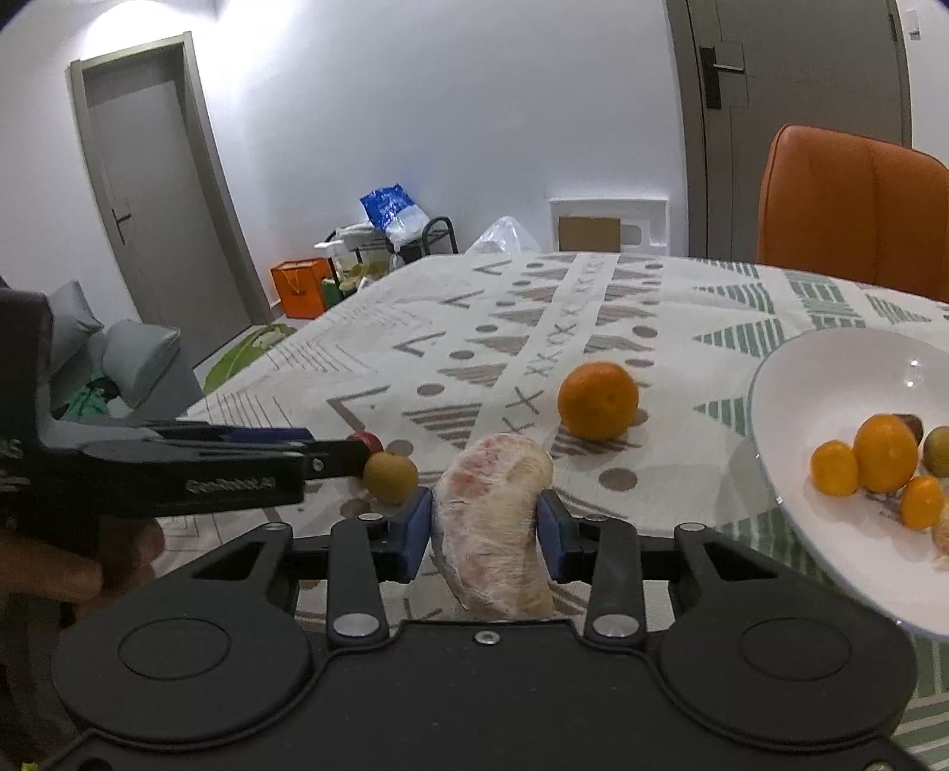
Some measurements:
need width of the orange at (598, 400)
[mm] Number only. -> 42
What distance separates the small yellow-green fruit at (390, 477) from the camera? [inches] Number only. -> 8
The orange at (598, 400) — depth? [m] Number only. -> 0.21
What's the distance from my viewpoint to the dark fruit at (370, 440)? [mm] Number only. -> 234
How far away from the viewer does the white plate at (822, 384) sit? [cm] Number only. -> 19
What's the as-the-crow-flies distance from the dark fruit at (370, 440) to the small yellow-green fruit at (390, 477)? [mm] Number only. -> 32
